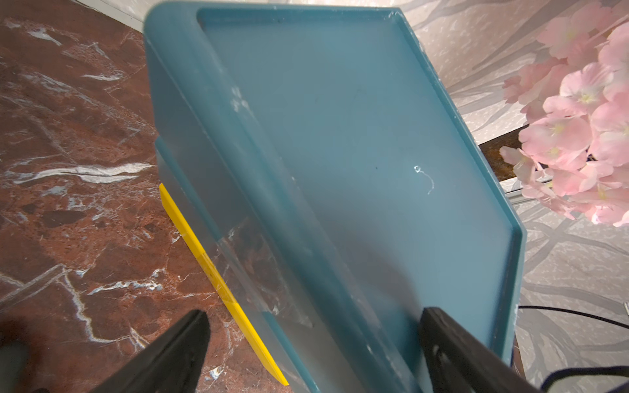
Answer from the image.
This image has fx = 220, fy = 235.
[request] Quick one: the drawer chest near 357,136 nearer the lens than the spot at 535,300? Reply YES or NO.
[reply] YES.
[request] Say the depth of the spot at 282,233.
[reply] ~0.069 m.
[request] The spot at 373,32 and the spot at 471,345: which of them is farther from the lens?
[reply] The spot at 373,32.
